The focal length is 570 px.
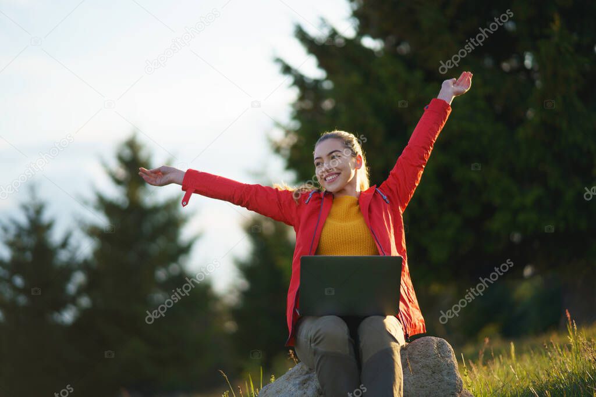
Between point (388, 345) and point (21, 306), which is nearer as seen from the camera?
point (388, 345)

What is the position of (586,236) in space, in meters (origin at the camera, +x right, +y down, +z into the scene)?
(4.55, 0.61, 9.05)

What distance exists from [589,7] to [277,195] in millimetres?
7507

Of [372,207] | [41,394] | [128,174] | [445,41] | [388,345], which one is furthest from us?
[128,174]

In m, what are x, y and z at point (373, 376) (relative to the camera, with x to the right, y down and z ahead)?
(0.40, 0.95, 3.05)

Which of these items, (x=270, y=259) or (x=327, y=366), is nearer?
(x=327, y=366)

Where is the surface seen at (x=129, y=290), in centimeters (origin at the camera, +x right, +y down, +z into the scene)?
(-670, 366, 2283)

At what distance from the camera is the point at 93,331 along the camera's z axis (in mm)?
22719

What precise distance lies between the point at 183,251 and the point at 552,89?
1901 centimetres

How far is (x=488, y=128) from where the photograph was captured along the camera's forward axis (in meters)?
8.92

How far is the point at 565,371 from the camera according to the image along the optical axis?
3.94 meters

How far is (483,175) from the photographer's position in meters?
9.12

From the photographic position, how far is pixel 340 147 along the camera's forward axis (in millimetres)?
3855

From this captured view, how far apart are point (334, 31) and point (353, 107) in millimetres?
1870

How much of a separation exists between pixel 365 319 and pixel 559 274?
8362mm

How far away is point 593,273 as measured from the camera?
32.0ft

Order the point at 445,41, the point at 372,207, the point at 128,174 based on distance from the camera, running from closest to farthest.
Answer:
1. the point at 372,207
2. the point at 445,41
3. the point at 128,174

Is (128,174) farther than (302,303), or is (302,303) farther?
(128,174)

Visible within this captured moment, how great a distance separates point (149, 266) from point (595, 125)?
18.5 metres

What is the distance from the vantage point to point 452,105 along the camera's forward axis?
30.8 feet

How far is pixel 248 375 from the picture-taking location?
4.11 m

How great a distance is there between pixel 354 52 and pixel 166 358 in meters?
16.4

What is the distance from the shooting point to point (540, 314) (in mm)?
17859
